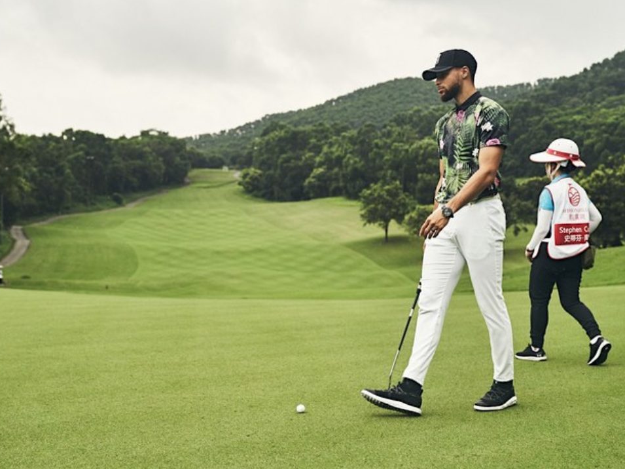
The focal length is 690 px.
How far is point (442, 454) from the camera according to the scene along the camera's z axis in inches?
157

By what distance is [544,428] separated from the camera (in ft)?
14.8

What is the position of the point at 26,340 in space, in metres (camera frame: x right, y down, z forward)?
(-3.57, 1.33, 8.59)

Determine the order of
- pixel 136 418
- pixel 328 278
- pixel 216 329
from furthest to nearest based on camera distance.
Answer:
pixel 328 278 > pixel 216 329 > pixel 136 418

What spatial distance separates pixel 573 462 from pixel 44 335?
288 inches

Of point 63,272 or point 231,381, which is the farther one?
point 63,272

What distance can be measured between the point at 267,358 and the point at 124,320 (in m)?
4.50

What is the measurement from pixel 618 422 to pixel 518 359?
2.99m

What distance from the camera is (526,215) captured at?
64.2 metres

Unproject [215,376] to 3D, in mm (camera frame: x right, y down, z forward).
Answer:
(-895, 1314, 6399)

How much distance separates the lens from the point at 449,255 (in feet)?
17.8

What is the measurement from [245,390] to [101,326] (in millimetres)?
5198

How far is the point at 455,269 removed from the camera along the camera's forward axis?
5.44 meters

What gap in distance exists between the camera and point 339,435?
4.43 meters

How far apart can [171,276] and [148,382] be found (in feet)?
154

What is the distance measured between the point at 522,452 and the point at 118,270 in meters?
53.6

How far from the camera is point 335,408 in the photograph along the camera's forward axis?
5.20 meters

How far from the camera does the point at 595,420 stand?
15.3 ft

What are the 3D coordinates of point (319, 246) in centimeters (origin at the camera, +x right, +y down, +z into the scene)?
(64, 119, 6823)

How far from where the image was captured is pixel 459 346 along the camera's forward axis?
27.1 feet

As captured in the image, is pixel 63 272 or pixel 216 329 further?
pixel 63 272

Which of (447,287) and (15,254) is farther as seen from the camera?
(15,254)

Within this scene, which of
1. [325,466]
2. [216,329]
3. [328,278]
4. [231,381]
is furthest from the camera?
[328,278]
